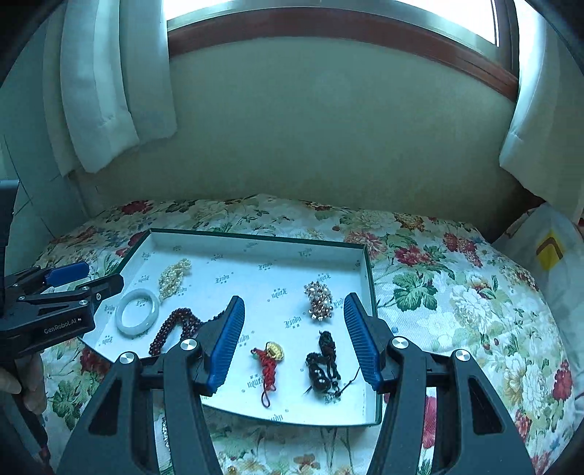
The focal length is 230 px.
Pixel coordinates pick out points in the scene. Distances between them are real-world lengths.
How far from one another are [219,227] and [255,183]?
177 mm

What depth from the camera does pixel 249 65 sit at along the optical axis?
1.085 feet

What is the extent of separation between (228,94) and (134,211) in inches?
14.12

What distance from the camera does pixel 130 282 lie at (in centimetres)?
26.4

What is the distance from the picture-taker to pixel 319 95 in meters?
0.367

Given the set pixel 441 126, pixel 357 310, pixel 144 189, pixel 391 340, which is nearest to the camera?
pixel 391 340

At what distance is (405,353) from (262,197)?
0.412m

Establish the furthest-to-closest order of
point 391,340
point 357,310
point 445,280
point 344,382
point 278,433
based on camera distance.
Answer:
point 445,280 → point 344,382 → point 278,433 → point 357,310 → point 391,340

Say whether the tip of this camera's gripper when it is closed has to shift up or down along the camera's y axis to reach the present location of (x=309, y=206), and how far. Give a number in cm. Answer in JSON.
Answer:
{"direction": "up", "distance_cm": 11.0}

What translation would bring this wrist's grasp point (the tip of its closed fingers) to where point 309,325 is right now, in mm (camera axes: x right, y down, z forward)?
(15, 50, 100)

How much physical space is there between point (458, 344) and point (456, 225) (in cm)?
31.4

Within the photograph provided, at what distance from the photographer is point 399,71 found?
1.005 feet

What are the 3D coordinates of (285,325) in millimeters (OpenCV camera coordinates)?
(-9, 86, 229)

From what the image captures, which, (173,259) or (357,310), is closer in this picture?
(357,310)

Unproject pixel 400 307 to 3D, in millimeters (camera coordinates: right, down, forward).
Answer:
(130, 76, 245)

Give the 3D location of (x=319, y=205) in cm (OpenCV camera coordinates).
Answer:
(5.1, -8.0, 44.8)

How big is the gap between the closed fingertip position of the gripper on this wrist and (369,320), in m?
0.052

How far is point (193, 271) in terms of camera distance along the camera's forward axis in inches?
11.25

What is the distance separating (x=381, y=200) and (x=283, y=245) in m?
0.320

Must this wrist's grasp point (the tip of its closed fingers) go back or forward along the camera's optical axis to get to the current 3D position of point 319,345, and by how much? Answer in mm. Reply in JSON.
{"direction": "forward", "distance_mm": 80}

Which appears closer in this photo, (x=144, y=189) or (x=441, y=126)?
(x=441, y=126)

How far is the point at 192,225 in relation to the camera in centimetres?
38.7

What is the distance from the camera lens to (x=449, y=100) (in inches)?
12.56

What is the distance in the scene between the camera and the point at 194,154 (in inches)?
17.80

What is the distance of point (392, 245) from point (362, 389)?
25.2 centimetres

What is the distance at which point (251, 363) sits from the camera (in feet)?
0.640

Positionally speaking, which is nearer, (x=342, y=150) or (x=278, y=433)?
(x=278, y=433)
